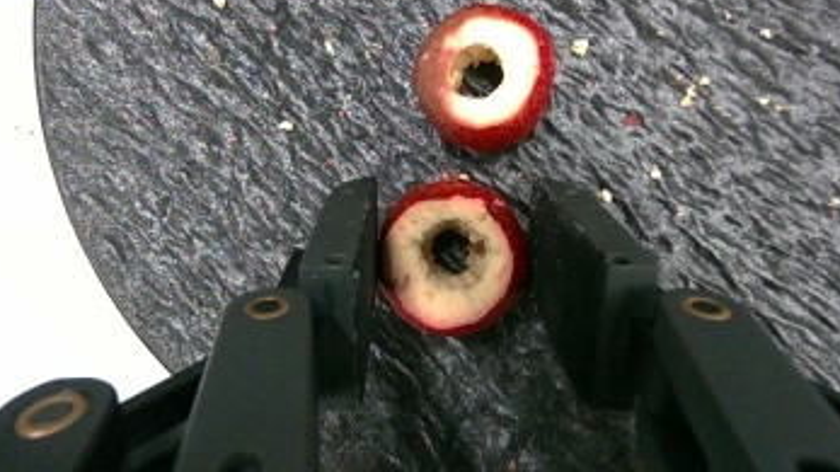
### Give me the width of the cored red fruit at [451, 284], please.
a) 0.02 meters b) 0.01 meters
a) 0.02 meters

